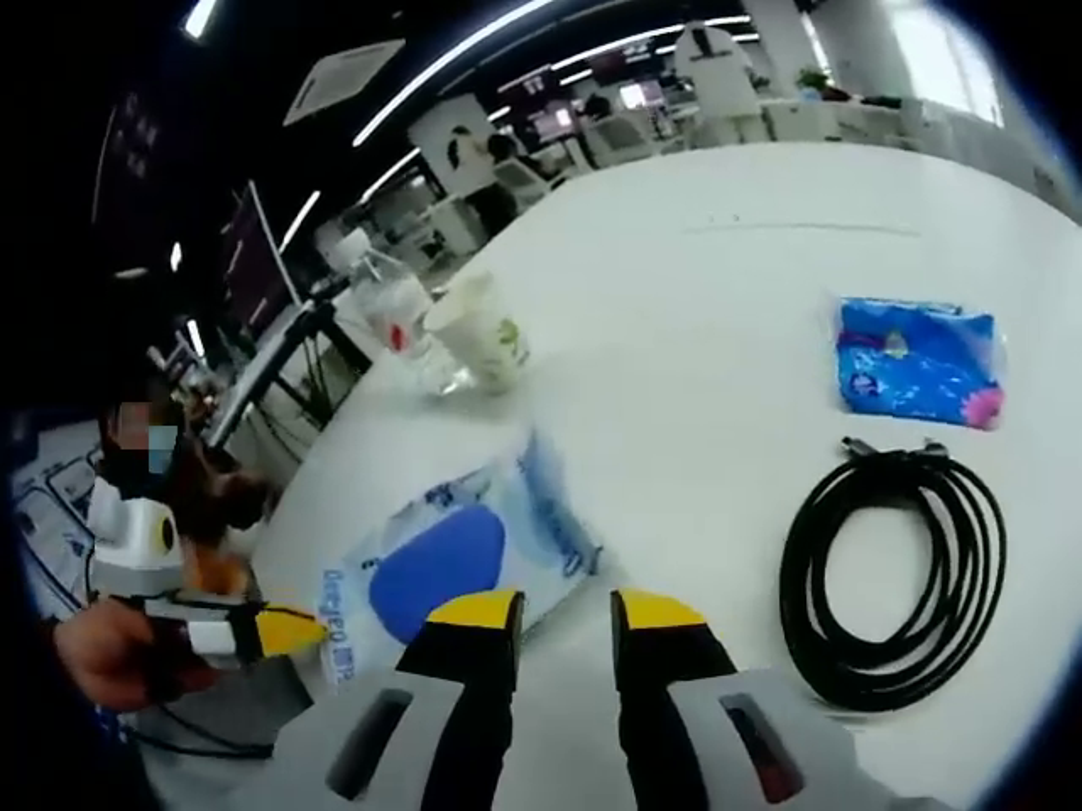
the paper cup real width ... 0.049 m
range to the paper cup ... 0.236 m
